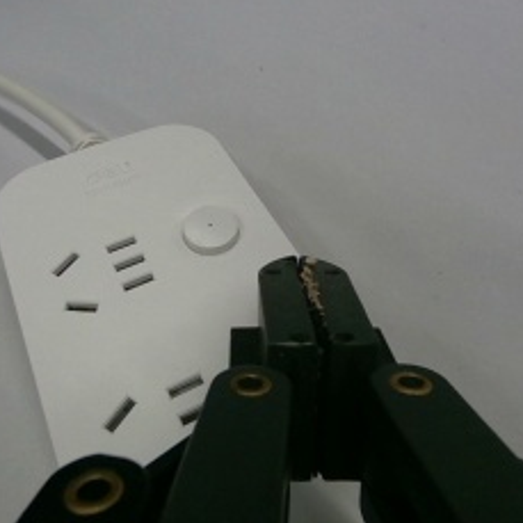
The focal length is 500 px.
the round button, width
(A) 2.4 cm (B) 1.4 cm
B
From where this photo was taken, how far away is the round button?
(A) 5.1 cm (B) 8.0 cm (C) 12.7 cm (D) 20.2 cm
C
